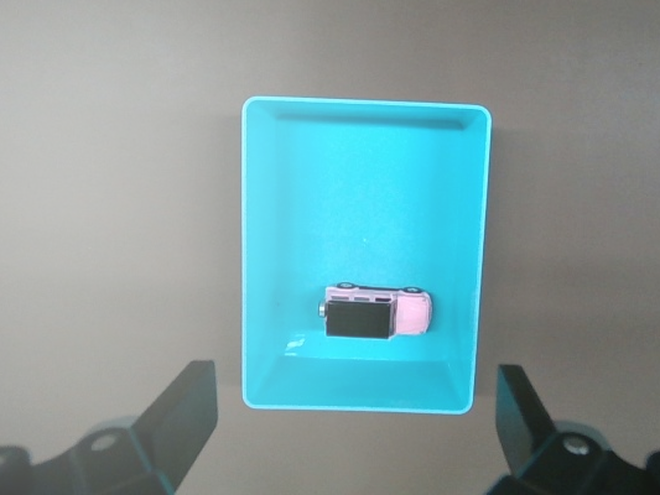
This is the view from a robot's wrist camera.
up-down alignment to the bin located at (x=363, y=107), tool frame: Up by 11.5 cm.
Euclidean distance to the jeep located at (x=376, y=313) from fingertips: 37.9 cm.
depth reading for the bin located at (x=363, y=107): 48.4 cm.
